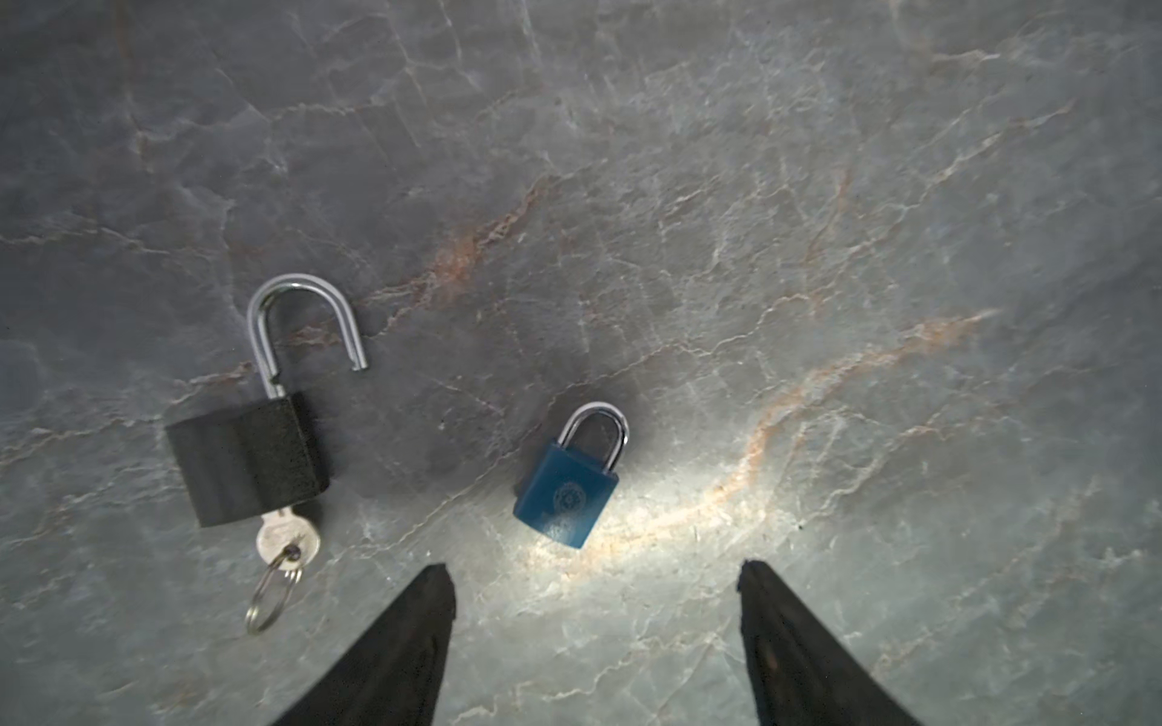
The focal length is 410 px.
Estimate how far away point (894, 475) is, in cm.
14.8
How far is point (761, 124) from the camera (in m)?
0.128
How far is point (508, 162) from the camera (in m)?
0.120
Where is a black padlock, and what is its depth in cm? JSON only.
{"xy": [248, 457], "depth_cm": 11.0}
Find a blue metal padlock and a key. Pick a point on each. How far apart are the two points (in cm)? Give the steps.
Blue metal padlock: pixel (563, 500), depth ≈ 12.3 cm
Key: pixel (284, 530), depth ≈ 12.0 cm
Offset across the image ≈ 8.2 cm
Depth offset = 12.3 - 12.0 = 0.3 cm
Distance = √(offset across the image² + depth offset²) = √(8.2² + 0.3²) = 8.2 cm
